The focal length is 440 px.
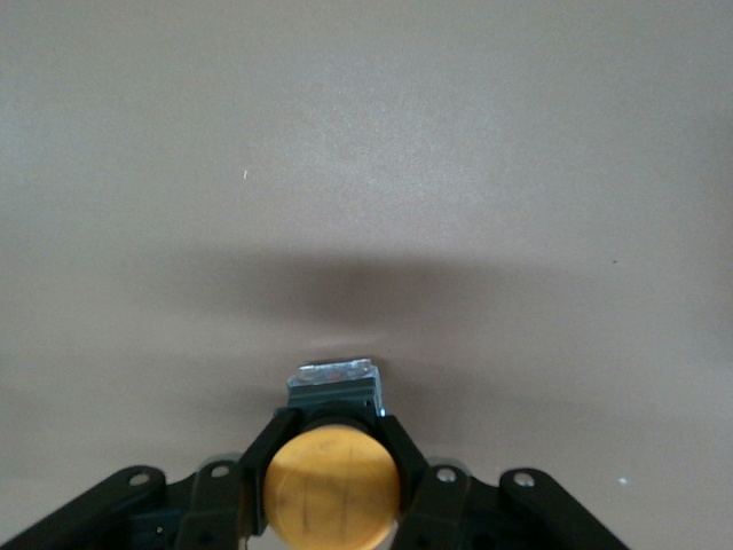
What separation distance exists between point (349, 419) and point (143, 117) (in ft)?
0.54

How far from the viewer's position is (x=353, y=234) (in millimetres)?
202

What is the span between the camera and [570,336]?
0.668 ft

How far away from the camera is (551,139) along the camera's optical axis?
0.19m

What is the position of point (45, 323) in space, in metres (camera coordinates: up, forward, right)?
(-0.023, 0.213, -0.157)

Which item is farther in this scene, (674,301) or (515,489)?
(674,301)

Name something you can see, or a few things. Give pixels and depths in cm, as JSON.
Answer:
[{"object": "yellow button", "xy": [333, 485], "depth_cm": 11.9}]

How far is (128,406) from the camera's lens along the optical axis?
216 mm

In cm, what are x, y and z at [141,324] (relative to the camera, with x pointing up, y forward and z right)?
(-2.3, 21.1, -10.9)

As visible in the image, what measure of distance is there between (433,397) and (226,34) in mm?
189

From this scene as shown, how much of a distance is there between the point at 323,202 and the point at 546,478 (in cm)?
13.9

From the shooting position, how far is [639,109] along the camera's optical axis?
190mm

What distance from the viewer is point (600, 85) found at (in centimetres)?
19.0

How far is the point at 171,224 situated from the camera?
0.20m

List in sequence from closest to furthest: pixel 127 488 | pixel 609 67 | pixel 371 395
pixel 127 488, pixel 371 395, pixel 609 67

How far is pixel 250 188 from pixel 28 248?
11.2 cm

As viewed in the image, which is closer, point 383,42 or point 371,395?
point 371,395

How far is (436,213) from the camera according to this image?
0.20m
